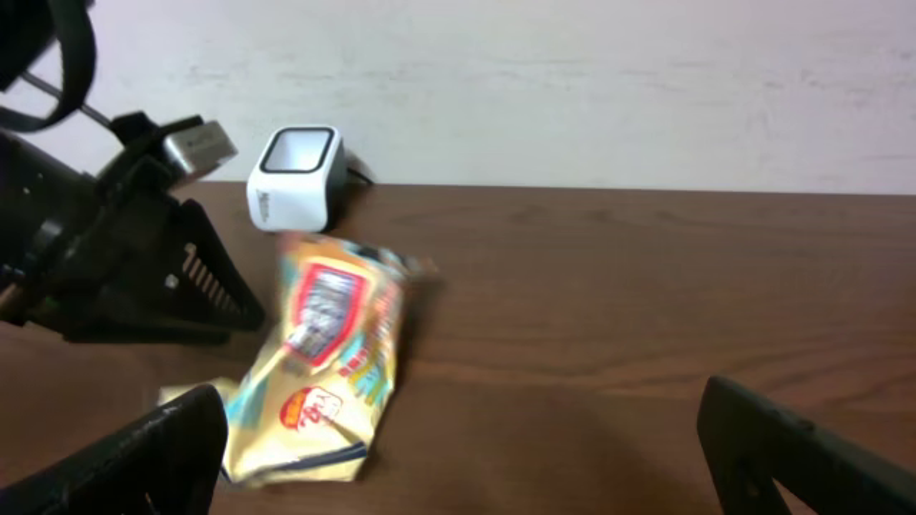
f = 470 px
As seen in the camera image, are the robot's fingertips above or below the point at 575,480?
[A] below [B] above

[B]

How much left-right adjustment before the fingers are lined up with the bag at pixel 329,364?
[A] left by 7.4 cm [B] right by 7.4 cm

[A]

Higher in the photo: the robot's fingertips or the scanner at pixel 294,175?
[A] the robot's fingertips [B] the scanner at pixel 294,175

[B]

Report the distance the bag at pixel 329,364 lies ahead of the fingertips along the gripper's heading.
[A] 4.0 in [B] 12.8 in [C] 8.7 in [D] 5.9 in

[D]

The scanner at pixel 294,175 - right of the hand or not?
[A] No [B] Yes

[A]

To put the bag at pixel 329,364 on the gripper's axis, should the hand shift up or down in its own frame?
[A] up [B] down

[B]

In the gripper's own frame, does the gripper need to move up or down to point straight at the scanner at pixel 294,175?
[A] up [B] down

[B]

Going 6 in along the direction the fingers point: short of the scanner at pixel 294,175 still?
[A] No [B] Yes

[B]

